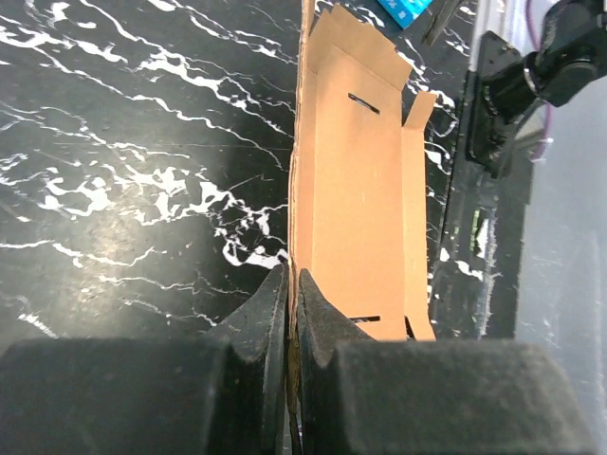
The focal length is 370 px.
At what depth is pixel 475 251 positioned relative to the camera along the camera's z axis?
41.9 centimetres

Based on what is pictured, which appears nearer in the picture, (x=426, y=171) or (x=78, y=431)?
(x=78, y=431)

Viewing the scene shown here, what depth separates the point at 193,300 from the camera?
28.6 cm

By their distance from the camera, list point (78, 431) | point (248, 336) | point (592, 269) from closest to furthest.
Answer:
point (78, 431) → point (248, 336) → point (592, 269)

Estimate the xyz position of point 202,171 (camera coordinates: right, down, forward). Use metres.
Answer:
(-0.078, -0.049, 0.308)

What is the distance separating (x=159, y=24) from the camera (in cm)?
31.5

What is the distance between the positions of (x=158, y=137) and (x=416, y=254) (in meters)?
0.262

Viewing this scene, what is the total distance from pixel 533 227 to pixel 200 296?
1.375 ft

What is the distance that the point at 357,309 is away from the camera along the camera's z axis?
315 millimetres

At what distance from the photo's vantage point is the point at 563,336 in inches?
17.90

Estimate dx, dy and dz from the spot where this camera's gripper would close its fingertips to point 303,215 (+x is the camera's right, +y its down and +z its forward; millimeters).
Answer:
(7, -30, 130)

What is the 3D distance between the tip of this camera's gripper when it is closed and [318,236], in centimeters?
14.2

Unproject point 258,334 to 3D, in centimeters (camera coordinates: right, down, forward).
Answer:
(-0.8, 2.3, 8.2)

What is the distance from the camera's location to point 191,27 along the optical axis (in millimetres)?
327

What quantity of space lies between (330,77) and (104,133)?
188 millimetres

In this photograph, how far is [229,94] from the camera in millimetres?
330

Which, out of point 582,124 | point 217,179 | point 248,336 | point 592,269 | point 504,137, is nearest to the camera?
point 248,336

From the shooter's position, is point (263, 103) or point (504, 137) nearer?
point (263, 103)

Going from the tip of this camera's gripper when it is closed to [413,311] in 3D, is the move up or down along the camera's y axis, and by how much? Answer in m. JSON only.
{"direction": "down", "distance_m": 0.060}

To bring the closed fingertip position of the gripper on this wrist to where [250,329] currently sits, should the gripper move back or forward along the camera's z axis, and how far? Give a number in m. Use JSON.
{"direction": "back", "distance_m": 0.065}

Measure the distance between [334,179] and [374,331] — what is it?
0.138 meters

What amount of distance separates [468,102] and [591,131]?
0.266 m

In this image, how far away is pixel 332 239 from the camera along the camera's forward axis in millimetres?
300

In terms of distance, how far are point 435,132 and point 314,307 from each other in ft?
1.267

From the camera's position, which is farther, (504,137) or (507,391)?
(504,137)

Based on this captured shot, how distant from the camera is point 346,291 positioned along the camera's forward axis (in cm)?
30.8

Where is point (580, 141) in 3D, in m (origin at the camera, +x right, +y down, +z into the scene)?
(0.425, -0.132, 0.549)
